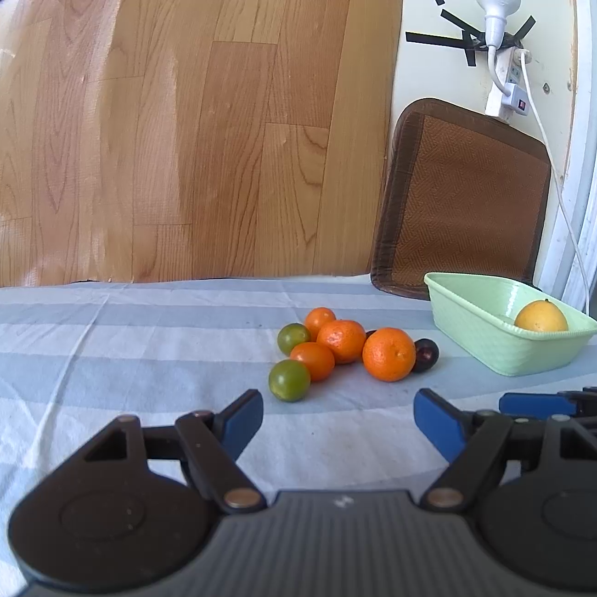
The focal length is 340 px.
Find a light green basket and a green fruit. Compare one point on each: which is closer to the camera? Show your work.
Light green basket: at (476, 309), depth: about 28.9 cm
Green fruit: at (290, 380), depth: about 21.4 cm
Depths: 21.4 < 28.9
Closer: green fruit
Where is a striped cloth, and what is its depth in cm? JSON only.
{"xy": [63, 359], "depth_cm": 20.7}
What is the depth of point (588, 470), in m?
0.06
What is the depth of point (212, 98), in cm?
36.0
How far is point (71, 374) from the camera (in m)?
0.20
